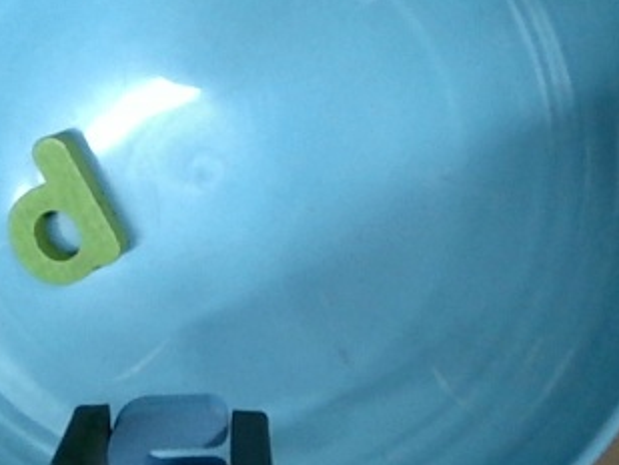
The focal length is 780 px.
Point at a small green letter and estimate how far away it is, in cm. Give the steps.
Pixel: (71, 191)
Edge pixels: (8, 232), (101, 190)
Span in the image = √((101 - 8)² + (232 - 190)²) = 102 px
Physical span ≈ 2.4 cm
Depth = focal length · physical span / span in the image = 780 · 2.4 / 102 = 18.4 cm
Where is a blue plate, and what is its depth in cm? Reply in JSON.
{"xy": [345, 5], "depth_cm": 17.0}
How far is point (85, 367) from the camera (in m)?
0.191
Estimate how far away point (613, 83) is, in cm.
15.5
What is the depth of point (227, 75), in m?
0.176
